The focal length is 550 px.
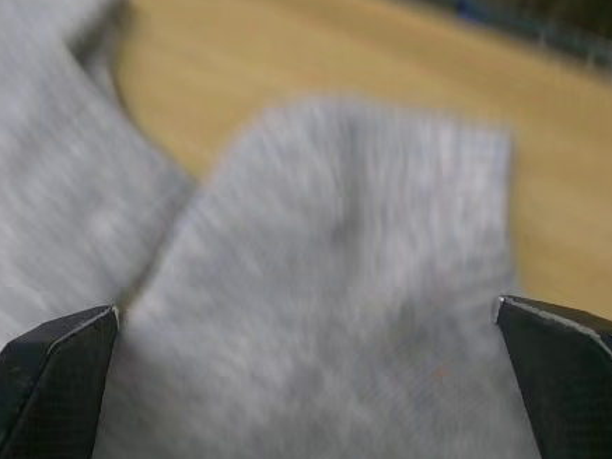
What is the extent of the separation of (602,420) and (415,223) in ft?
0.16

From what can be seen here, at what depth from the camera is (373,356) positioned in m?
0.10

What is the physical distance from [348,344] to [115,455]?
0.04 m

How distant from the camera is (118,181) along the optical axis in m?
0.11

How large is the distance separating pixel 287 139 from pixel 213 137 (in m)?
0.02

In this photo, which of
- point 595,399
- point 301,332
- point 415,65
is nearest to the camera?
point 595,399

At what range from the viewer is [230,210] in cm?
10.6

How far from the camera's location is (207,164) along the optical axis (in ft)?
0.38

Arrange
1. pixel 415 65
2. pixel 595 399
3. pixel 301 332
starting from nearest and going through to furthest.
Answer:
pixel 595 399 → pixel 301 332 → pixel 415 65

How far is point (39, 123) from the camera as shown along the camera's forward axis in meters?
0.12

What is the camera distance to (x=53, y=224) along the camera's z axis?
106 millimetres

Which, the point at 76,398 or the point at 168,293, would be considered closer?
the point at 76,398

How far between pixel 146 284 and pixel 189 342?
0.61 inches

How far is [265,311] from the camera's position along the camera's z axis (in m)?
0.10

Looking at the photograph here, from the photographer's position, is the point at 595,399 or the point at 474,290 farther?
the point at 474,290

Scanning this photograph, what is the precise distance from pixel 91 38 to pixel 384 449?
4.27 inches

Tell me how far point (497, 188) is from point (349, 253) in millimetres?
33

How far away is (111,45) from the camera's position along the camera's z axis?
125 mm

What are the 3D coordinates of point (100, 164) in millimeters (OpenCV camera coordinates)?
(-43, -14, 112)

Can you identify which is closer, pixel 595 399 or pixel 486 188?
pixel 595 399

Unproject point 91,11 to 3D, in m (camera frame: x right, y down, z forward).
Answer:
(-0.051, -0.052, 0.128)

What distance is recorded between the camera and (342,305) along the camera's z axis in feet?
0.33

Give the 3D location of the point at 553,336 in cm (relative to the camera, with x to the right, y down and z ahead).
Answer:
(3.8, 1.6, 8.5)
